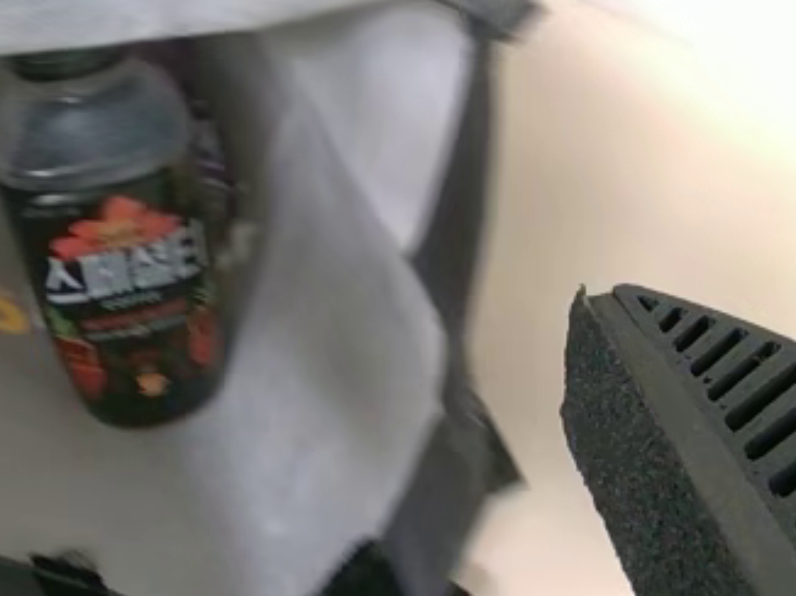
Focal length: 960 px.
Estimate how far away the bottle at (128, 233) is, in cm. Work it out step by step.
Actual size ≈ 6.4 cm
Opposite edges: (24, 251), (207, 221)
Size in the image = sqrt((207 - 24)^2 + (251 - 221)^2) = 185 px
Depth = focal length * actual size / size in the image = 960 * 6.4 / 185 = 33.2 cm
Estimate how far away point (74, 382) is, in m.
0.367
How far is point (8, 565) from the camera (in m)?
0.284
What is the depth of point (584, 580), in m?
0.332
